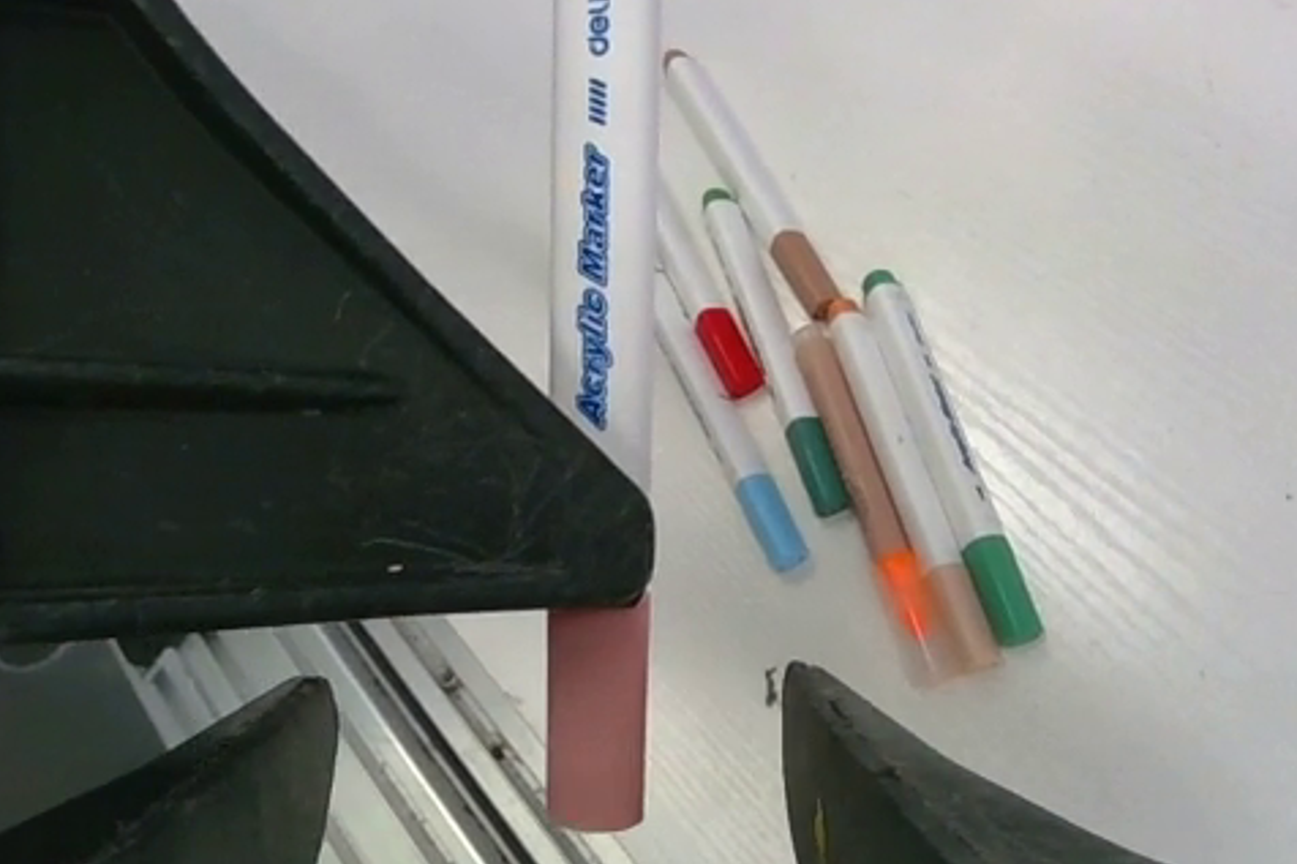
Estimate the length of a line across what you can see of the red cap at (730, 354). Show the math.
Actual size ~ 3.3 cm
Edge pixels: (708, 308), (750, 394)
Size in pixels = sqrt((750 - 708)**2 + (394 - 308)**2) = 96 px
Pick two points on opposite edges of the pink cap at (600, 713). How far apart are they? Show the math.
Actual size ~ 1.2 cm
Edge pixels: (549, 712), (644, 714)
Size in pixels = sqrt((644 - 549)**2 + (714 - 712)**2) = 95 px
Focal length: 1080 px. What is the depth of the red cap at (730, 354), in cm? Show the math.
Depth = focal length * actual size / size in pixels = 1080 * 3.3 / 96 = 37.1 cm
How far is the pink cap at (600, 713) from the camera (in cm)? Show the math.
Depth = focal length * actual size / size in pixels = 1080 * 1.2 / 95 = 13.6 cm
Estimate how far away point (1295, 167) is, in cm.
29.1
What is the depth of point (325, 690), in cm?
14.4
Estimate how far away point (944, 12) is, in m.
0.350
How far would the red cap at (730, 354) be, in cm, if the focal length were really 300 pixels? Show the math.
Depth = focal length * actual size / size in pixels = 300 * 3.3 / 96 = 10.3 cm
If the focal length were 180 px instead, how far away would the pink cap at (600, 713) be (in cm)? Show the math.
Depth = focal length * actual size / size in pixels = 180 * 1.2 / 95 = 2.3 cm
